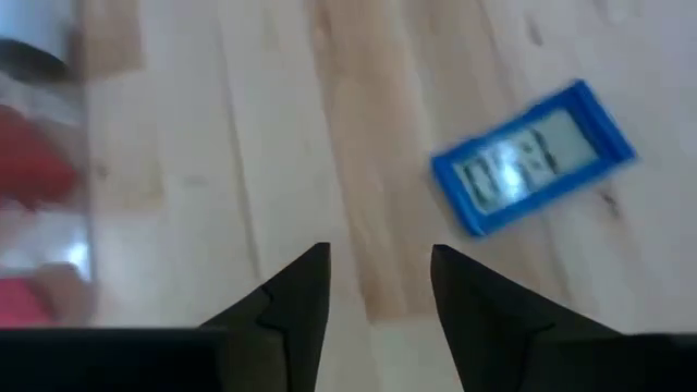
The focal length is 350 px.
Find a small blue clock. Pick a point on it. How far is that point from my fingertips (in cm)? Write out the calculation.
Where the fingertips would meet: at (383, 259), depth ~ 10.9 cm
Small blue clock: at (512, 169), depth ~ 12.8 cm
Forward = object depth - fingertip depth = 12.8 - 10.9 = 1.9 cm
Right of the fingertips ~ 4.9 cm
Down from the fingertips ~ -2.9 cm
Total distance = sqrt(forward**2 + right**2 + down**2) = sqrt(1.9**2 + 4.9**2 + (-2.9)**2) = 6.0 cm
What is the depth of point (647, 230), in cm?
12.9
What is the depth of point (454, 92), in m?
0.15
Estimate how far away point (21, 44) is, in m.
0.16
